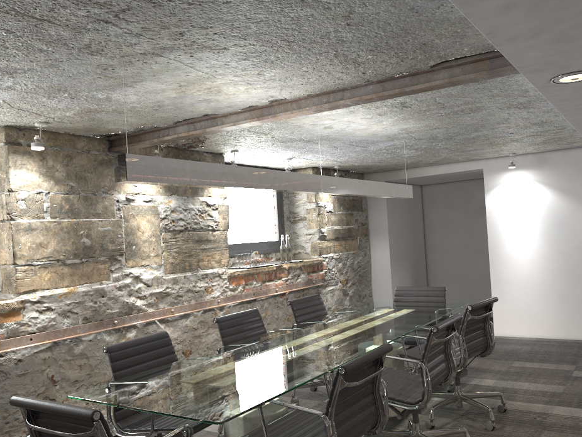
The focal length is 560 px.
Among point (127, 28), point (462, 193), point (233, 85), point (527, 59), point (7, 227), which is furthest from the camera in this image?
point (462, 193)

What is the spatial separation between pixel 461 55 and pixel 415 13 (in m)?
0.64

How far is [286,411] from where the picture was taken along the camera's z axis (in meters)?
2.85

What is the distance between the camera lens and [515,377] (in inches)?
192

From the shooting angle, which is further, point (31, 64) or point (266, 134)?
point (266, 134)

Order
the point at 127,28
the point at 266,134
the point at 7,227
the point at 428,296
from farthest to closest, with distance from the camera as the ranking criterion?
the point at 428,296, the point at 266,134, the point at 7,227, the point at 127,28

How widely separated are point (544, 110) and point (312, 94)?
1.92 m

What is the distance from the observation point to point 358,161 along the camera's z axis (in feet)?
20.7

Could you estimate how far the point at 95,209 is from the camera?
3940 millimetres

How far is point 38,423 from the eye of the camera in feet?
6.82

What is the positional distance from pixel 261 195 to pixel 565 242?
3484 millimetres

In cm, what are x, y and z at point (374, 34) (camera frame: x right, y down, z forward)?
(33, -74, 224)

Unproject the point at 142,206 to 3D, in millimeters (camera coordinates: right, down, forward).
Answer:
(-1141, -92, 4303)

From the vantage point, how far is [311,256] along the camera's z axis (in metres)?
6.55

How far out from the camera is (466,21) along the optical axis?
2159mm

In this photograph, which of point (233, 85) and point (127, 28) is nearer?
point (127, 28)

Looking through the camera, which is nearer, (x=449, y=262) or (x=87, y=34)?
(x=87, y=34)

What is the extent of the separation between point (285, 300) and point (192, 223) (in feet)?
5.11

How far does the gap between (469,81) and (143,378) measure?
7.05ft

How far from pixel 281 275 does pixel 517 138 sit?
265 cm

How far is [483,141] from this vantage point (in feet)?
17.4

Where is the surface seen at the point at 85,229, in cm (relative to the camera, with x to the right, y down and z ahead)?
(-142, 7, 385)

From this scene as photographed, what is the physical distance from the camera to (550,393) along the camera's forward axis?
4360 mm
